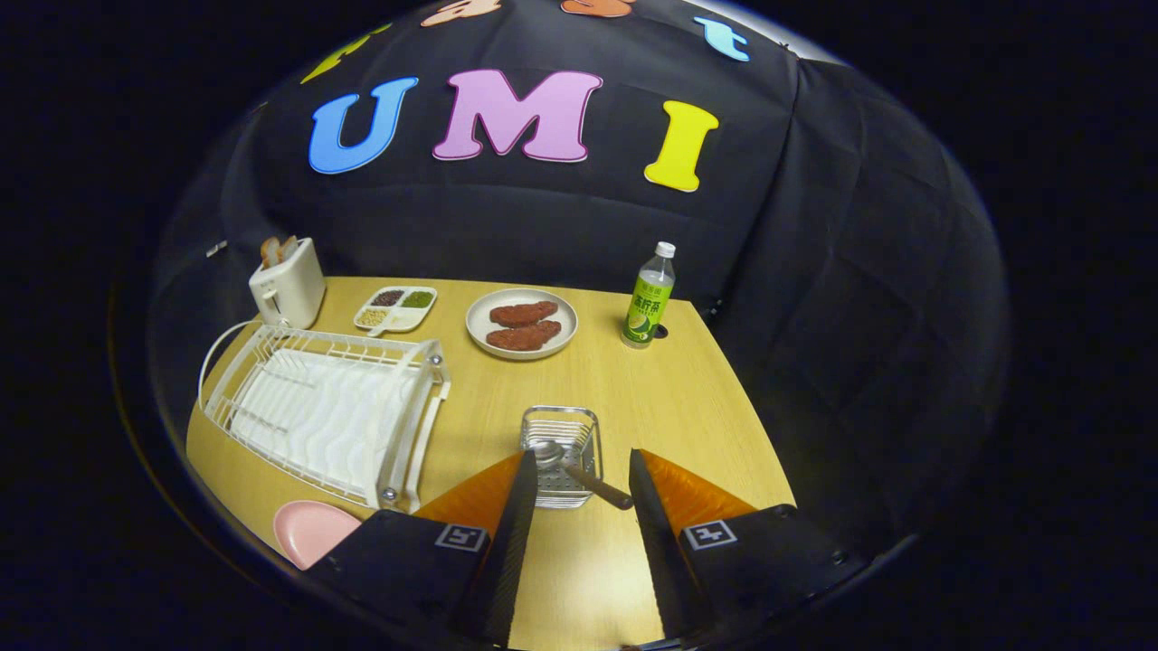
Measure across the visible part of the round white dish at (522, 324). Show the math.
True span ≈ 20.0 cm
Opposite edges: (466, 324), (577, 324)
Apparent span = 577 - 466 = 111 px
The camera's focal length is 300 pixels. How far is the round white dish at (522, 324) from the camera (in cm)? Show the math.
Depth = focal length · true span / apparent span = 300 · 20.0 / 111 = 54.1 cm
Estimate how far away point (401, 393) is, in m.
0.341
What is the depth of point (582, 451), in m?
0.311
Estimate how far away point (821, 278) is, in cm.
59.9
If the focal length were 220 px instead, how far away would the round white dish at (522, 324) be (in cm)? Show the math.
Depth = focal length · true span / apparent span = 220 · 20.0 / 111 = 39.6 cm
